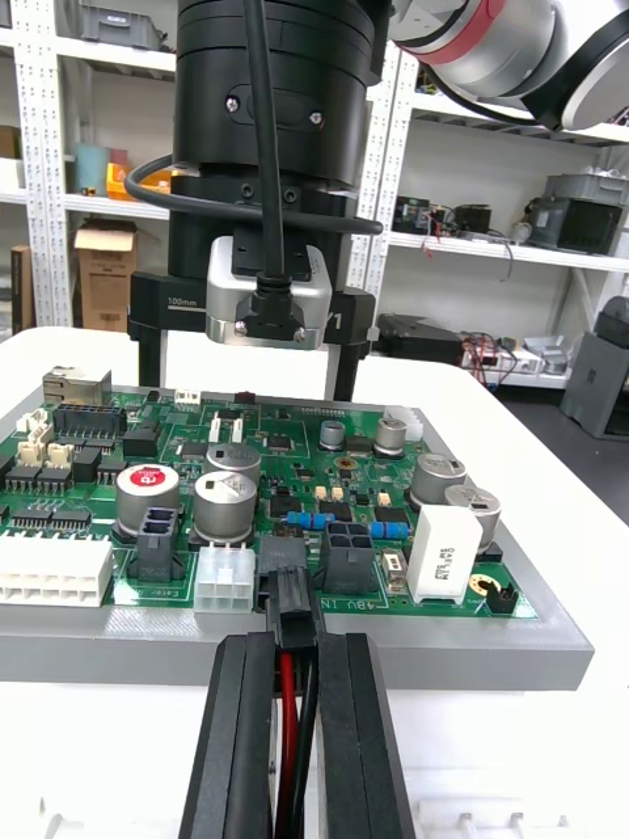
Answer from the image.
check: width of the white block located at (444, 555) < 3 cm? Yes.
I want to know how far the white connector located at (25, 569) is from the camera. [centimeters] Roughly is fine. It's 12 cm away.
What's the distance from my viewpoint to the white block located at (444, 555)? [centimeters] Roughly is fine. About 14 cm from the camera.
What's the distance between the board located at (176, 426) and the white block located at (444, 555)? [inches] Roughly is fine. approx 5 in
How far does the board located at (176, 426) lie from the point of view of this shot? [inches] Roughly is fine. Maybe 9 in.
